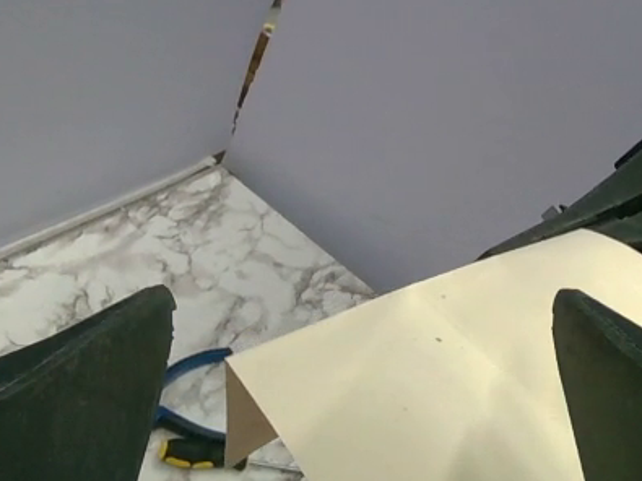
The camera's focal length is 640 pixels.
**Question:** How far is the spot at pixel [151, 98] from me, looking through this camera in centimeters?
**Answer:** 79 cm

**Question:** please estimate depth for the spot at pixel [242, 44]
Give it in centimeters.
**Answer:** 88 cm

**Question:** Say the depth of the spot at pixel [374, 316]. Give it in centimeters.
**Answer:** 19 cm

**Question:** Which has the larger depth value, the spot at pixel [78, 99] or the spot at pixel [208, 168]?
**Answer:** The spot at pixel [208, 168]

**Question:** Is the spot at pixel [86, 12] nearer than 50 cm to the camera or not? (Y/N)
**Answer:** N

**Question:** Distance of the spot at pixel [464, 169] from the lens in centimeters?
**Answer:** 81 cm

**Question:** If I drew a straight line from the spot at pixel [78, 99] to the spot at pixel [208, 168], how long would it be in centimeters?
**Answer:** 30 cm

